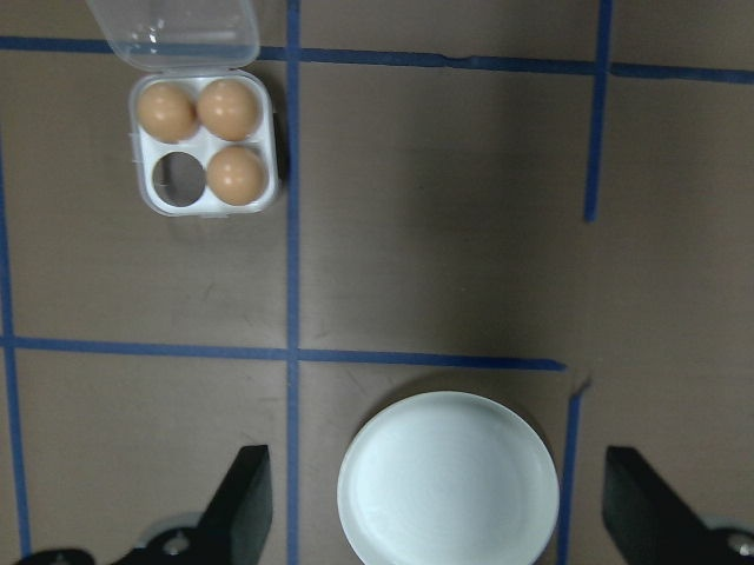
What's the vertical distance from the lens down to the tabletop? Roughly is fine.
442 millimeters

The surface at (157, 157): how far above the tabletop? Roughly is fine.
30 millimeters

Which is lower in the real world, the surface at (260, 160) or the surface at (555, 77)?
the surface at (555, 77)

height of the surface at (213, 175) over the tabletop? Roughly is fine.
56 millimeters

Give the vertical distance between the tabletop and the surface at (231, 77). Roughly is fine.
32 millimeters

